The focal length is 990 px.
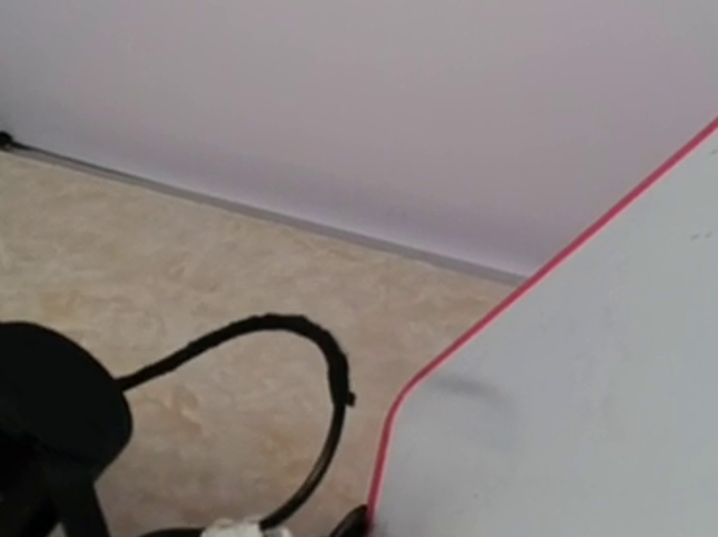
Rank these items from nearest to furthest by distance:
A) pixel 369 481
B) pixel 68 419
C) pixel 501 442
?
pixel 68 419
pixel 501 442
pixel 369 481

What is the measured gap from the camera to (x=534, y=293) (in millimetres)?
482

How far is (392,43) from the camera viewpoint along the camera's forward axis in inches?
26.93

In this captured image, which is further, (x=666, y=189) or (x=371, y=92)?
(x=371, y=92)

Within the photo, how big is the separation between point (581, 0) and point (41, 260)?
44.2cm

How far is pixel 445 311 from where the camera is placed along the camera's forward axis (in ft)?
2.184

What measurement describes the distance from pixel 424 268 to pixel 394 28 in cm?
17.1

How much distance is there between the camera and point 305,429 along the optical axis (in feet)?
1.888

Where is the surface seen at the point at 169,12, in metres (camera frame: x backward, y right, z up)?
(-0.776, -0.152, 0.205)

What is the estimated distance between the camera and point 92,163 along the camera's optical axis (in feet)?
3.024

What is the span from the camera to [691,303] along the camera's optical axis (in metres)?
0.355

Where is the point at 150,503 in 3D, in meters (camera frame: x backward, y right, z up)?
(-0.532, -0.115, -0.129)

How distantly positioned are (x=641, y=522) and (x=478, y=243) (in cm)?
44.1

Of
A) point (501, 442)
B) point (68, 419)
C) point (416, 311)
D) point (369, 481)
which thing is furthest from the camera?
point (416, 311)

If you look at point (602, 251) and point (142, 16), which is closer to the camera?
point (602, 251)

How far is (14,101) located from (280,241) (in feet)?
1.192

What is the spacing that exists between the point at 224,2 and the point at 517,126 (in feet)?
0.815

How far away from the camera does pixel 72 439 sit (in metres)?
0.289

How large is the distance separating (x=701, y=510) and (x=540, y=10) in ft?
1.340

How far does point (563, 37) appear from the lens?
615 millimetres

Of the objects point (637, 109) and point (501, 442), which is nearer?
point (501, 442)

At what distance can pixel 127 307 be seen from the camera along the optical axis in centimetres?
69.2

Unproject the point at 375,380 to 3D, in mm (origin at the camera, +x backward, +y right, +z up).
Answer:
(-609, 10, -70)
